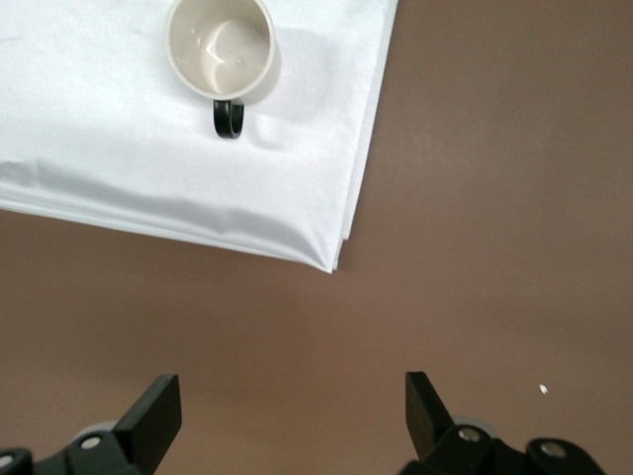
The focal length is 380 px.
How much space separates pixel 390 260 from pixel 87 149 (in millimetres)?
363

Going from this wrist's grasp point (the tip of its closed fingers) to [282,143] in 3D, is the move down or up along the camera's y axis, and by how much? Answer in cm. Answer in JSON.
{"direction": "up", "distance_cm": 16.4}

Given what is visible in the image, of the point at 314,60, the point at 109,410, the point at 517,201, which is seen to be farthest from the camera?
the point at 109,410

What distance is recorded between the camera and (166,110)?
41.6 centimetres

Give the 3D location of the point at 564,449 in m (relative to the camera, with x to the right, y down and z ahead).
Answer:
(0.061, 0.052, 0.094)

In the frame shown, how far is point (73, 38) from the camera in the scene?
0.403 metres

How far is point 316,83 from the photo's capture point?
407 millimetres

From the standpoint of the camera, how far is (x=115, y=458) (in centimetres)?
9.6

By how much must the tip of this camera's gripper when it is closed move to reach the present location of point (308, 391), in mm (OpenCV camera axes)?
(-3, 132, 318)

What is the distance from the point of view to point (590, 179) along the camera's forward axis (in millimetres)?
424

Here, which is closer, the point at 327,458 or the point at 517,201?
the point at 517,201

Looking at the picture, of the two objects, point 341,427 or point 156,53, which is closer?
point 156,53

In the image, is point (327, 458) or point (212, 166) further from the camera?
point (327, 458)

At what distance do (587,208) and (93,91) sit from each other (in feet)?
1.855

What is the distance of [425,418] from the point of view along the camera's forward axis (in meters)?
0.120

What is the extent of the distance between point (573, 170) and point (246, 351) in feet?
1.420

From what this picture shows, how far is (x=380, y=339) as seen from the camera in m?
0.467

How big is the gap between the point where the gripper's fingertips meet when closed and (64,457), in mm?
85

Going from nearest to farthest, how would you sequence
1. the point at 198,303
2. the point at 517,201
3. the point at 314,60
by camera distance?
1. the point at 314,60
2. the point at 517,201
3. the point at 198,303

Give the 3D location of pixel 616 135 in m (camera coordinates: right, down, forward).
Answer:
(0.325, -0.113, 0.414)

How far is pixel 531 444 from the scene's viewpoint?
99 millimetres

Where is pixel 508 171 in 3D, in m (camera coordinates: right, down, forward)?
(0.212, -0.075, 0.424)

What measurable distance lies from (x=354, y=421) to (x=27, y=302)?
0.433 m

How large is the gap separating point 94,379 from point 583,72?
673 millimetres

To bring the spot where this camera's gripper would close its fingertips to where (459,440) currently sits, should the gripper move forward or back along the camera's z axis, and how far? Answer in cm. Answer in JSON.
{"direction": "back", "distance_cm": 6.2}

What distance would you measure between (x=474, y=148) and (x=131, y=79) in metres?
0.382

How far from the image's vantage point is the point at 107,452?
3.90 inches
